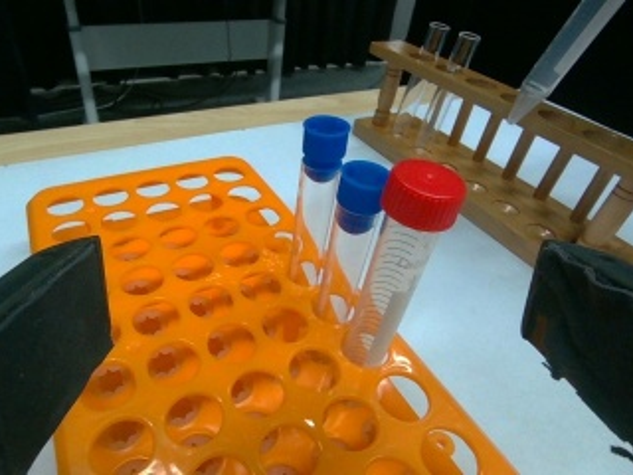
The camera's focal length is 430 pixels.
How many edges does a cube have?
A cube has twelve edges.

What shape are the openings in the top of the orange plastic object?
Round

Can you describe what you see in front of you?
An orange plastic rack holding two blue-capped tubes and one red-capped tube sits on a white surface, with a wooden rack of glass test tubes behind it and black gripper fingers at the sides.

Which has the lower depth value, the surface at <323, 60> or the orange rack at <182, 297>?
The orange rack at <182, 297>

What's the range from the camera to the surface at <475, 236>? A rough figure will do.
About 32 centimetres

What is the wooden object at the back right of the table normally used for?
Holding test tubes upright

